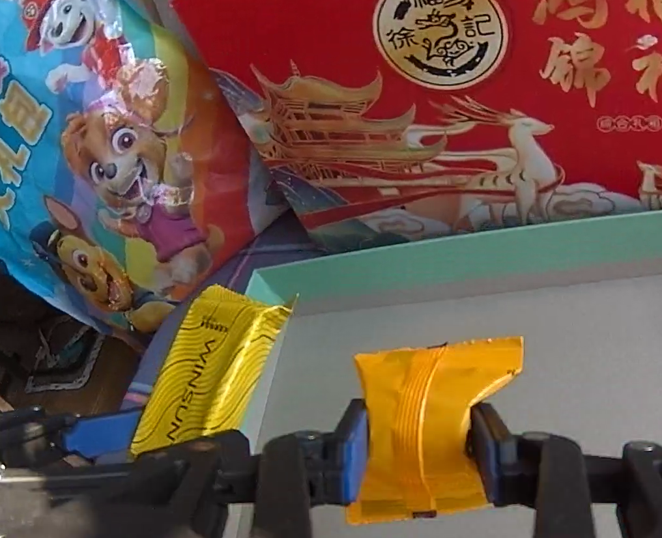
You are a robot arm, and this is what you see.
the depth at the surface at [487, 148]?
28.0 cm
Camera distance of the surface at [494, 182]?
29.9 cm
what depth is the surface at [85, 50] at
35.8 cm
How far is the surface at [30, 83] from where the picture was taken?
36.1 cm
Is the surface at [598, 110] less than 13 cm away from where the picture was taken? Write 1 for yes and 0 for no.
0
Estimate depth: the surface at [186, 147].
41.1 cm
